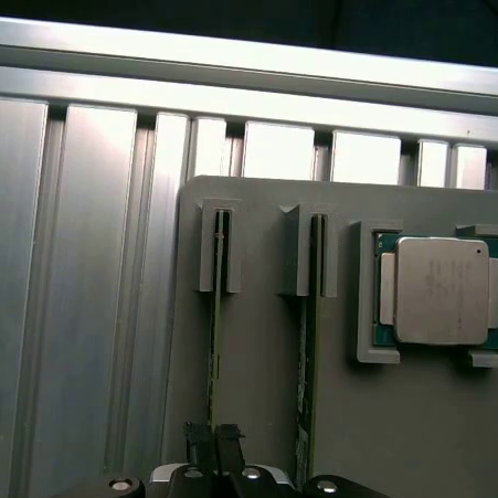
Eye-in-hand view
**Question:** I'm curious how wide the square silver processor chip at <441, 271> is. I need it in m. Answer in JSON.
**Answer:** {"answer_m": 0.038}

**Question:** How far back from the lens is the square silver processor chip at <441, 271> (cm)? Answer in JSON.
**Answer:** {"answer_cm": 17.2}

